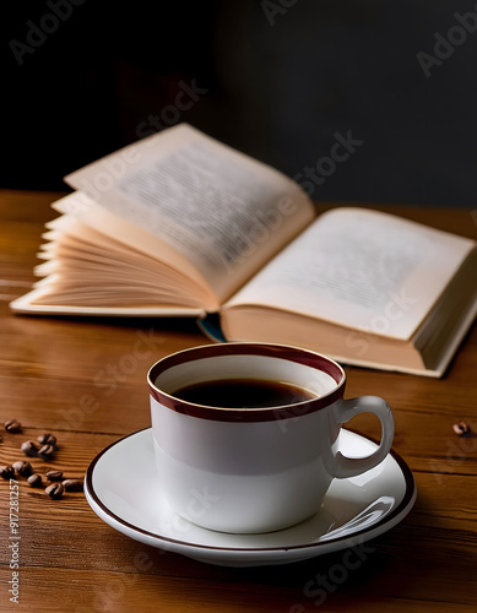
[INFO] the white coffee cup near (255, 439) width, estimated (inches): 3.9
[INFO] the cup handle span (inches): 1.4
[INFO] the cup handle aperture needed (inches): 0.9
[INFO] the white saucer real-world length (inches): 5.3
